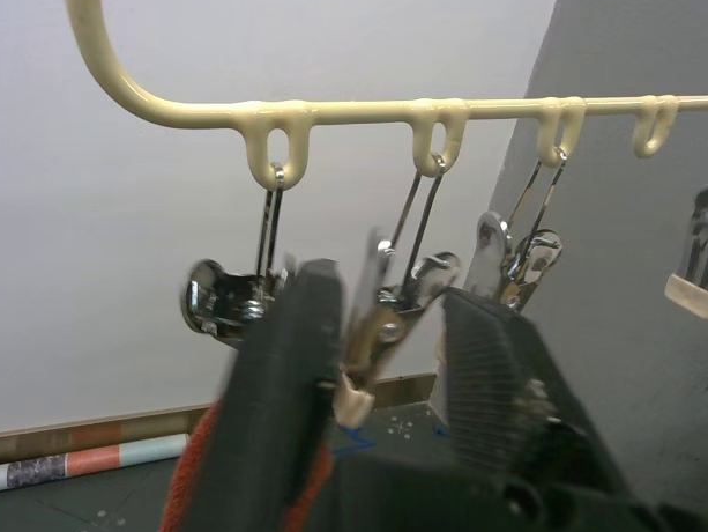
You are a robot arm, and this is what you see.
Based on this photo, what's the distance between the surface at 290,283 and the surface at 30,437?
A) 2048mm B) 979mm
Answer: B
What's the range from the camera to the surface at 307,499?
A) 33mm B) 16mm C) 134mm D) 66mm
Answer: D
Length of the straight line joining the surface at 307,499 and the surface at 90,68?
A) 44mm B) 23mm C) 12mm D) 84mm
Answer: D
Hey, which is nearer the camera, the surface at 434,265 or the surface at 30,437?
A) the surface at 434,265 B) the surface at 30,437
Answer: A
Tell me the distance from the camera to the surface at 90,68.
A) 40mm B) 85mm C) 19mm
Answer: B
